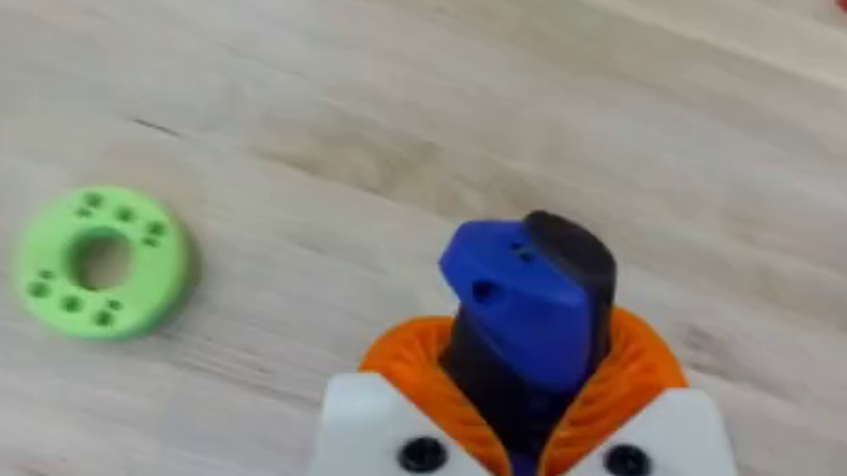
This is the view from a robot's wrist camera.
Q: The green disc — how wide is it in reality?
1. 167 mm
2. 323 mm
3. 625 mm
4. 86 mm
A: 4
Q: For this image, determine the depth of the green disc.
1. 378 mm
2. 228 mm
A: 1
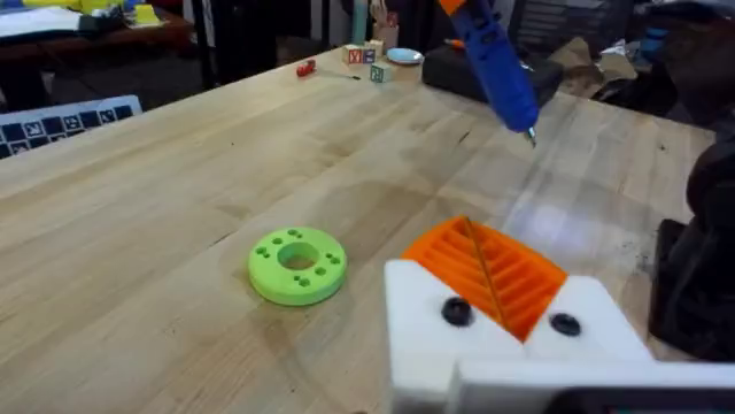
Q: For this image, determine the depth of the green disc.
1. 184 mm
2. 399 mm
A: 2
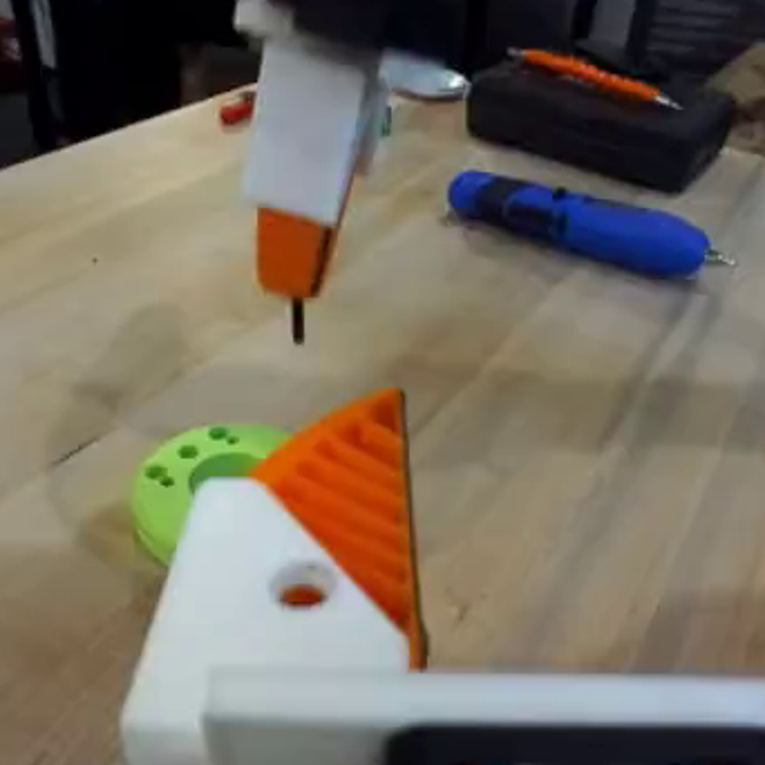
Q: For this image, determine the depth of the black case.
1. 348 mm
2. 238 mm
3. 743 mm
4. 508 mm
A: 3
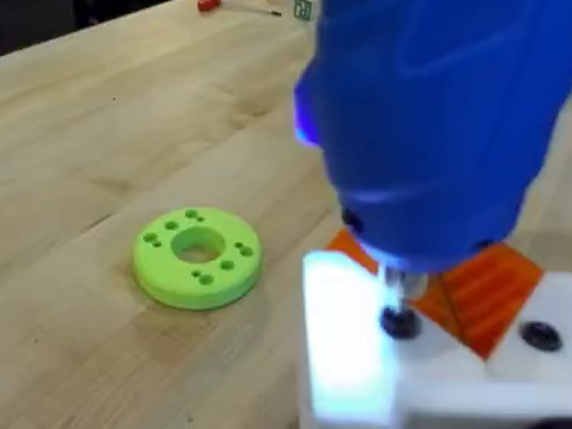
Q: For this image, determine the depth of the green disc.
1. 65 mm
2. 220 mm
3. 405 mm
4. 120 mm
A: 3
